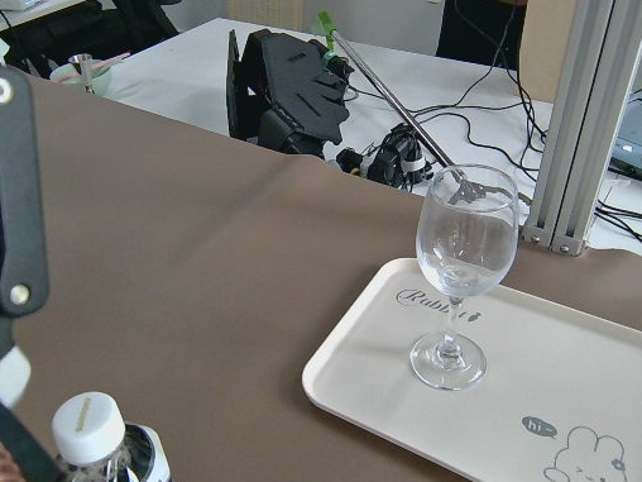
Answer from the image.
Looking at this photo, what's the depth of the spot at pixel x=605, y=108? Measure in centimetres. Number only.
56.0
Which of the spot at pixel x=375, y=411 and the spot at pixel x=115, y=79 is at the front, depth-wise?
spot at pixel x=375, y=411
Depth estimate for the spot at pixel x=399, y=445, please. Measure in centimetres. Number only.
49.0
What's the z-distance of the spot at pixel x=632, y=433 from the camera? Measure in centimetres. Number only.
48.8
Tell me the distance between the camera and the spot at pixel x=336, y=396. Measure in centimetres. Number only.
52.9
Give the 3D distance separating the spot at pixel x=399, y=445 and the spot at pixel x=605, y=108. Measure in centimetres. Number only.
36.7
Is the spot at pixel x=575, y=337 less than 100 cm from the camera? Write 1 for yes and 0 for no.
1
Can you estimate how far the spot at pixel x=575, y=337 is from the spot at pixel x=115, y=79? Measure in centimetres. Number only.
121.2
